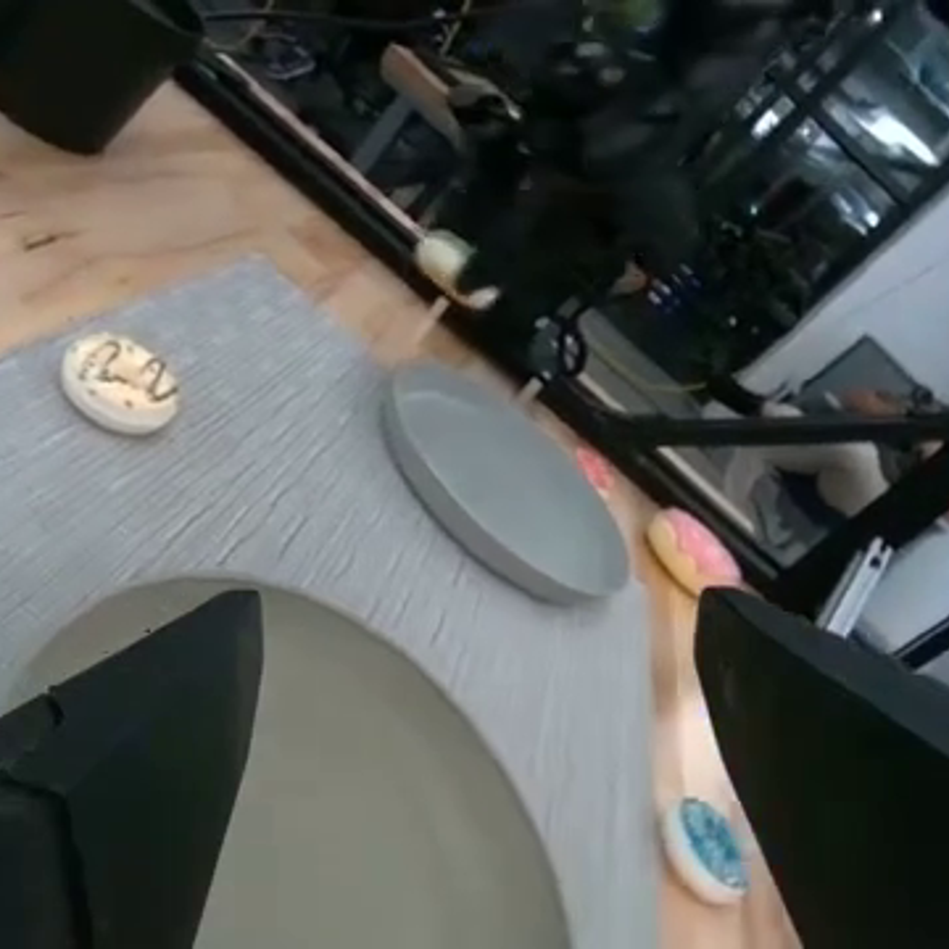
Q: Placing a thin print of this photo face up on a lightbox and looking down, which side would the white-iced sprinkled donut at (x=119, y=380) appear on: right or left?
A: left
Q: Would the white-iced sprinkled donut be in the half of this photo touching the neighbouring image if the neighbour went on the right?
A: no
